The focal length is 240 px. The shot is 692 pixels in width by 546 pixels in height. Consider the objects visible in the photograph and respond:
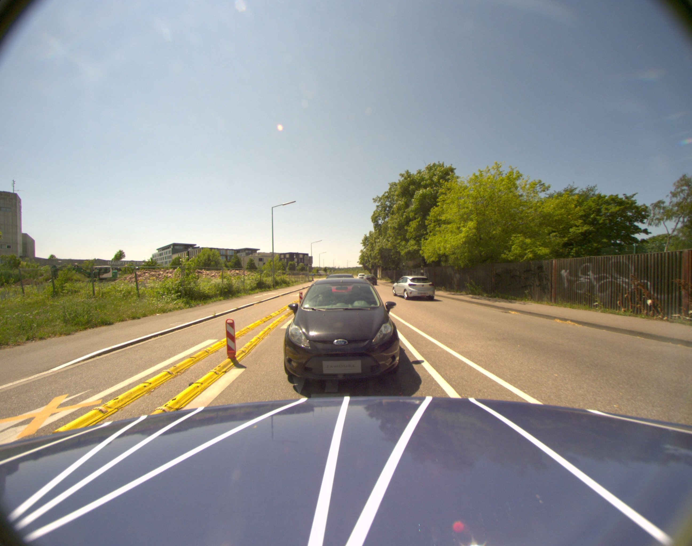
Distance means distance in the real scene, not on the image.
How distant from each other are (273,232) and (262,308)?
45.3 ft

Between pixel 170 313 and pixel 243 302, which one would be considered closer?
pixel 170 313

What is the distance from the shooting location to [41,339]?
595cm

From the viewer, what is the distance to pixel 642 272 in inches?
309

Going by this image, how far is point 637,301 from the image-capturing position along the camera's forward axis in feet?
26.3

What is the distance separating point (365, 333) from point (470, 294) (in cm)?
1547

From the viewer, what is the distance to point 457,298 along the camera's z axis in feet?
49.3

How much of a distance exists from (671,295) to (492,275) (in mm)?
7909

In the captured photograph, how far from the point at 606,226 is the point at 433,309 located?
55267mm

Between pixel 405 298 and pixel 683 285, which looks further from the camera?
pixel 405 298

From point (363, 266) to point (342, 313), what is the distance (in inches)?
2551

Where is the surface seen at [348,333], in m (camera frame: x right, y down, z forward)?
(0.01, 0.81, 3.39)

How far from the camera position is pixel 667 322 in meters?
7.25

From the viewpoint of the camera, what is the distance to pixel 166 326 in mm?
7967

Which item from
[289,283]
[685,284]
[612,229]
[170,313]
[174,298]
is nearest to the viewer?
[685,284]

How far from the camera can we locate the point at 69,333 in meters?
6.56

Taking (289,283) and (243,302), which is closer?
(243,302)

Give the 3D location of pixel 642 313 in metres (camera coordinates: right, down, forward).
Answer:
(9.52, 1.22, 7.83)

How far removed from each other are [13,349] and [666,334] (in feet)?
51.6

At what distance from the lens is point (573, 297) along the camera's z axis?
1007cm

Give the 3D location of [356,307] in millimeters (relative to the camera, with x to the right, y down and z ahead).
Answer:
(185, 669, 5112)

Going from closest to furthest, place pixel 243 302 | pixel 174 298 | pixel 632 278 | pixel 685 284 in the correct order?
1. pixel 685 284
2. pixel 632 278
3. pixel 174 298
4. pixel 243 302

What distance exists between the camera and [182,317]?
377 inches
